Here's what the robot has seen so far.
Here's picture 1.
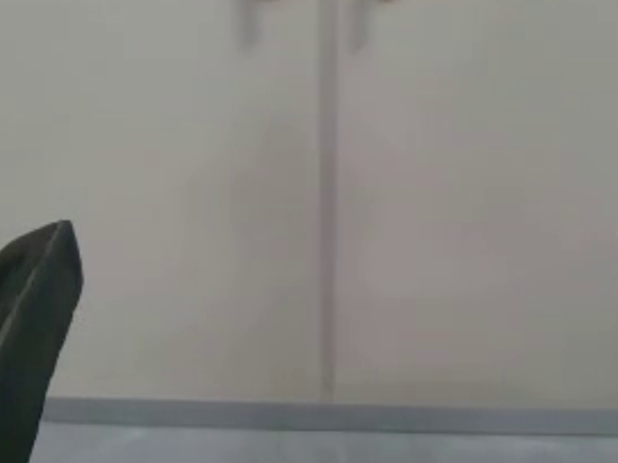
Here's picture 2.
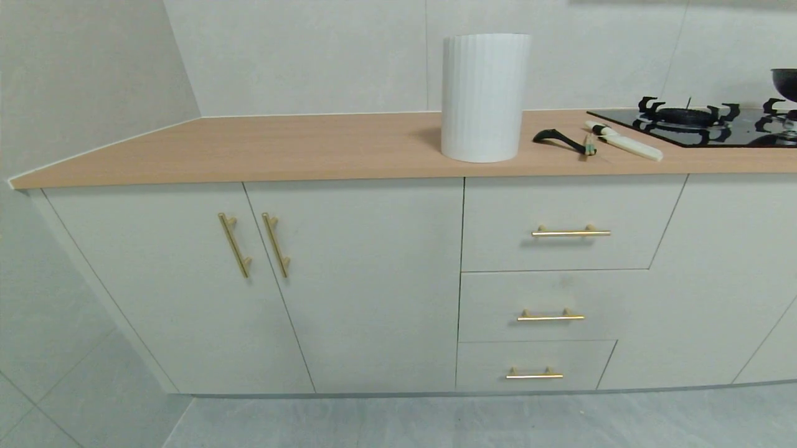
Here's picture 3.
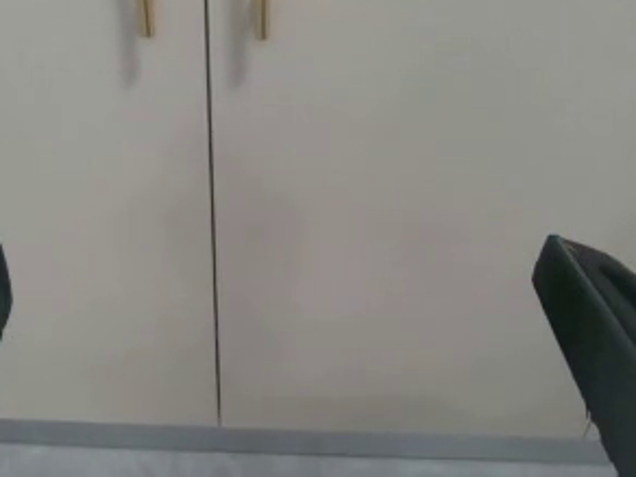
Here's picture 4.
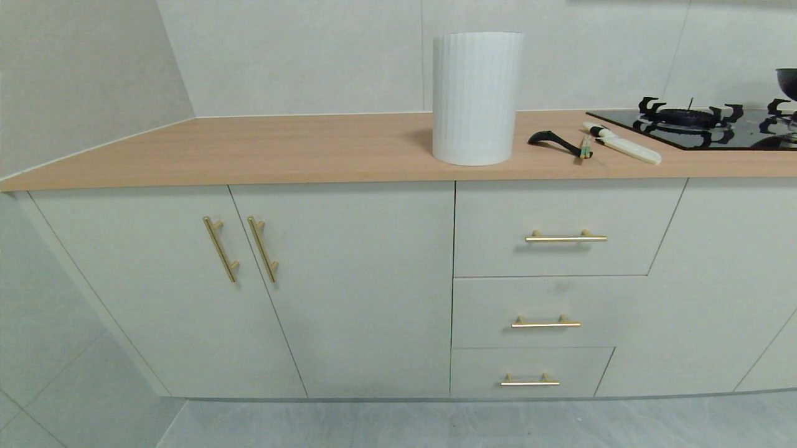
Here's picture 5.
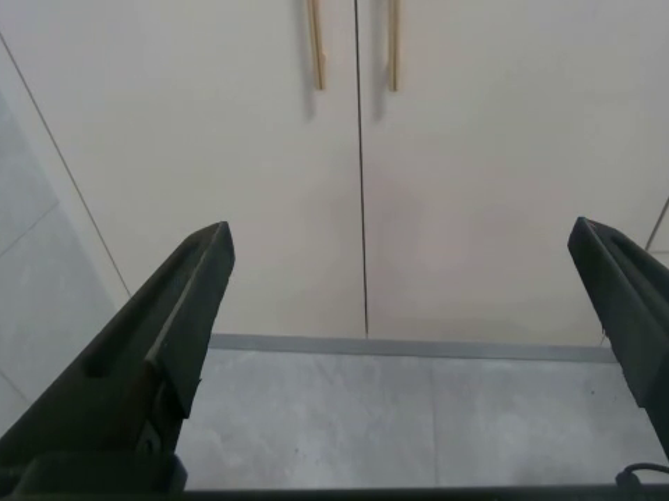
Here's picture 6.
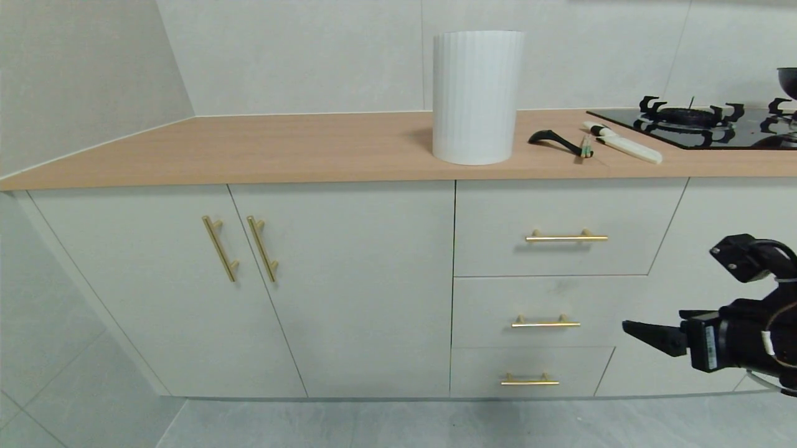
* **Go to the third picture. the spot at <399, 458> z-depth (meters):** 0.880
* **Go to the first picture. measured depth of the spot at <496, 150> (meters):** 0.617
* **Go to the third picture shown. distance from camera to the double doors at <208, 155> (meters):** 0.590
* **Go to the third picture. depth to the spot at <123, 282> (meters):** 0.659
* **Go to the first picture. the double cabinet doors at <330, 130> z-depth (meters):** 0.611
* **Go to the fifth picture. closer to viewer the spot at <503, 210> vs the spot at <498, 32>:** spot at <498, 32>
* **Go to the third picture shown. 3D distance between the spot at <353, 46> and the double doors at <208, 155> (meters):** 0.144
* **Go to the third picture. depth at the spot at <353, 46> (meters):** 0.546
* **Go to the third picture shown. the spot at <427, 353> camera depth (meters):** 0.738
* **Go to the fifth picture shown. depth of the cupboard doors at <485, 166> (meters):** 0.568
